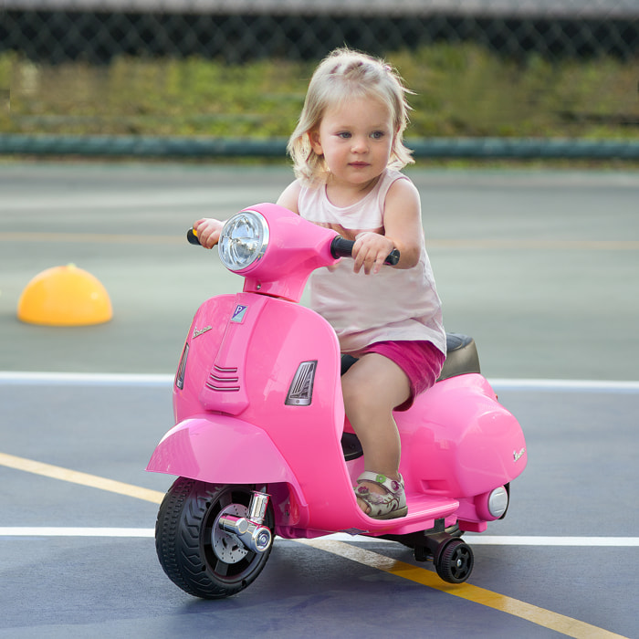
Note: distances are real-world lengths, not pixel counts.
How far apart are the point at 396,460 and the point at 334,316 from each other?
487 mm

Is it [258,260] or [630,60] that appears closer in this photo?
[258,260]

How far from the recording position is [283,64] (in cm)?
3897

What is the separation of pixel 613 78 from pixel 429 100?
9.23 feet

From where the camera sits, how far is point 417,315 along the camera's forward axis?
7641 millimetres

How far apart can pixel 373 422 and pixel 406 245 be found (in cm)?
50

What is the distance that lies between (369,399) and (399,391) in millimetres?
160

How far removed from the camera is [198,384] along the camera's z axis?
7.20 metres

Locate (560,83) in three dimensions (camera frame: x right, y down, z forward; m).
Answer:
(3.52, -3.44, 38.59)

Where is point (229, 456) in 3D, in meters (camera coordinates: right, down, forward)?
(-0.23, 0.35, 6.84)

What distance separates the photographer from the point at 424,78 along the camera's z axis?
3887 cm

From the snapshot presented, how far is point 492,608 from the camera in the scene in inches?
286

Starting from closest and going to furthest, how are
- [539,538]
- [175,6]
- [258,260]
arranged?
[258,260] → [539,538] → [175,6]

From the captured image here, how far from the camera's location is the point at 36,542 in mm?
8187

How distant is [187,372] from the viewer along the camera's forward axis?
288 inches

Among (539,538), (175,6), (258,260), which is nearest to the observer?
(258,260)

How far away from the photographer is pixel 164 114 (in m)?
40.1

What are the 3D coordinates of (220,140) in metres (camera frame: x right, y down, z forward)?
(-1.18, -2.14, 31.61)

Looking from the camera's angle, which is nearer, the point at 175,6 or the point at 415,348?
the point at 415,348

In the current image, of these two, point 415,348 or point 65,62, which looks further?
point 65,62

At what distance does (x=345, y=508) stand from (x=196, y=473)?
503 millimetres

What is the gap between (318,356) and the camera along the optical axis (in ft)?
23.2

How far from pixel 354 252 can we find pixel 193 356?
2.26 feet
